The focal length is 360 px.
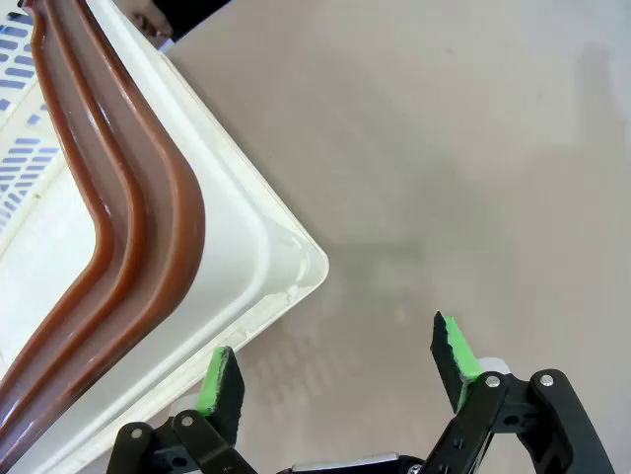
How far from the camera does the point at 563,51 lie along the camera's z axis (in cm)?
23.0

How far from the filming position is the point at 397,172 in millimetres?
242

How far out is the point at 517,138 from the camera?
9.13 inches

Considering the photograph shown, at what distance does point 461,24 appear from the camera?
0.247 meters

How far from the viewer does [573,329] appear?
0.701 feet

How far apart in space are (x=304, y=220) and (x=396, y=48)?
158 millimetres

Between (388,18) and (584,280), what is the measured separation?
26.3 centimetres

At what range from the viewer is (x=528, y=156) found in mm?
230

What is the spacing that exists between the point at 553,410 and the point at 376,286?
16.7cm

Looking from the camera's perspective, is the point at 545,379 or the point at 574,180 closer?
the point at 545,379

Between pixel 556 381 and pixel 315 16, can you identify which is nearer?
pixel 556 381

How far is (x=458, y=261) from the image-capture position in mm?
231

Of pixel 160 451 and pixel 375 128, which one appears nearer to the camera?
pixel 160 451

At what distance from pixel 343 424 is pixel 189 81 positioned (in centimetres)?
29.7

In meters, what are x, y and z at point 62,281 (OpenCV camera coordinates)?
(-0.238, 0.036, 0.275)

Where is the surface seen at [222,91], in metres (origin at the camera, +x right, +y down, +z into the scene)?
(-0.077, -0.124, 0.268)

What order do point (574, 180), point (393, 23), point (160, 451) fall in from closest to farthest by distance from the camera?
point (160, 451) → point (574, 180) → point (393, 23)

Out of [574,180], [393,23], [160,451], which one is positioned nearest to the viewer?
[160,451]

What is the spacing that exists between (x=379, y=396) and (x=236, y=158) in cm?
19.6

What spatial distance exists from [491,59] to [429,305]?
202mm

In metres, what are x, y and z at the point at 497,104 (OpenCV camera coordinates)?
(0.139, -0.107, 0.236)

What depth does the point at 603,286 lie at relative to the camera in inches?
8.35

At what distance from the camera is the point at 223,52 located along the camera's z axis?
0.272 m
